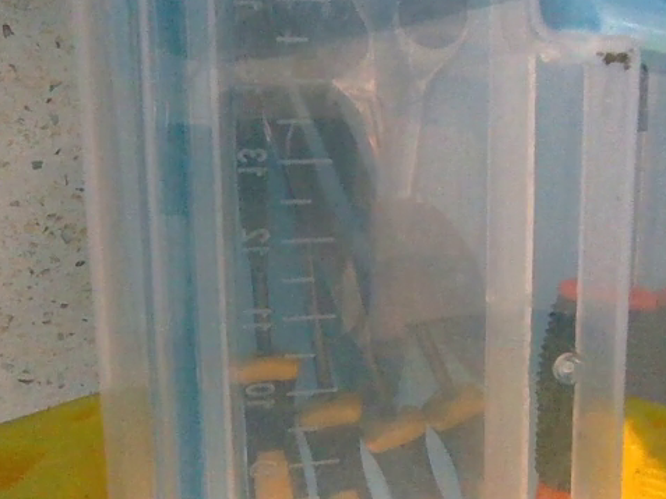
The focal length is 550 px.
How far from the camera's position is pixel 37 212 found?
17.1 centimetres

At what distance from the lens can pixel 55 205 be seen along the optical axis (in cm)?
17.3

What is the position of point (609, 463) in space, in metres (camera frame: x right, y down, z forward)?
(0.044, 0.034, 0.084)

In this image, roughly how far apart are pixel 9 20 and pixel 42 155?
0.132ft

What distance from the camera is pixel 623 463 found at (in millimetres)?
80

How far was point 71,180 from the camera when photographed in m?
0.173

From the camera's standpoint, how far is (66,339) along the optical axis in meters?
0.179

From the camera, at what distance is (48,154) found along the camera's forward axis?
0.557 ft

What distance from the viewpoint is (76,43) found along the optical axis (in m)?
0.168

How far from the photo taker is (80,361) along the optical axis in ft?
0.596

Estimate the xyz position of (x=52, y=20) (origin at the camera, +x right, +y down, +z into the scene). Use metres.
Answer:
(-0.085, -0.070, 0.165)

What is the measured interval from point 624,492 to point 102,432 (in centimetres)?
7.7

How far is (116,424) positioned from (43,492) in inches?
0.67

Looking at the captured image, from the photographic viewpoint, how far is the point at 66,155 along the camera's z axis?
0.172m

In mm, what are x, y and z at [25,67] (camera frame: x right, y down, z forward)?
(-92, -55, 164)

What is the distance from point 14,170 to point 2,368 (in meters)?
0.061
